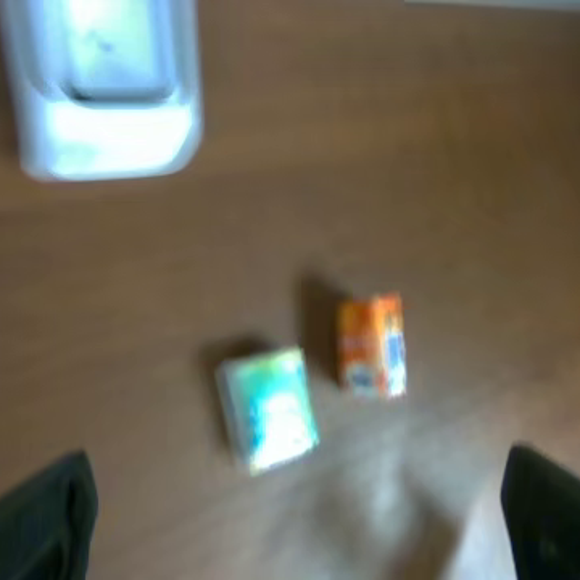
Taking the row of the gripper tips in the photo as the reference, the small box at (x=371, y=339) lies above it.
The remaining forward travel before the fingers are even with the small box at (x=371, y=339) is 11 inches.
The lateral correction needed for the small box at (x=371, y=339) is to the right.
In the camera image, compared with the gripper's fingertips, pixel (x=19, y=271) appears higher.
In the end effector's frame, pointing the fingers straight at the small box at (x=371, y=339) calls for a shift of 2 inches right and 5 inches down.
